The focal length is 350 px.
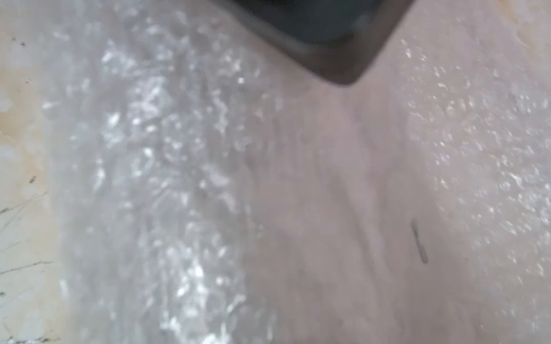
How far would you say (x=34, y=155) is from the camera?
0.126 m

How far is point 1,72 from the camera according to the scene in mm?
133

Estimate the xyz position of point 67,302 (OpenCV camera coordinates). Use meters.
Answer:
(-0.072, 0.042, 0.113)

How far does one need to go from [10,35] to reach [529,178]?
0.261 m

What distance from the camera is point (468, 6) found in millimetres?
245

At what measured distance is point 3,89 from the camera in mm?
130

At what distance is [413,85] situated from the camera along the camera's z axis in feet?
0.666

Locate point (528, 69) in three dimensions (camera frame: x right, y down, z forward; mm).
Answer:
(153, -58, 241)

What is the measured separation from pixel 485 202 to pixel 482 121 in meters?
0.045

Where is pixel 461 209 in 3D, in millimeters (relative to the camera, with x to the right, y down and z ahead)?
(89, 18, 184)

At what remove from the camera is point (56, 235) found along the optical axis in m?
0.119

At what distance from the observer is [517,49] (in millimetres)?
246

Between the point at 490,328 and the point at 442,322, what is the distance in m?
0.025

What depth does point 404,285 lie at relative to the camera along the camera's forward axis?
0.520 feet

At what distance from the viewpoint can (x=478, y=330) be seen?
0.538 feet

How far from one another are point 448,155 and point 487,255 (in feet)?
0.160
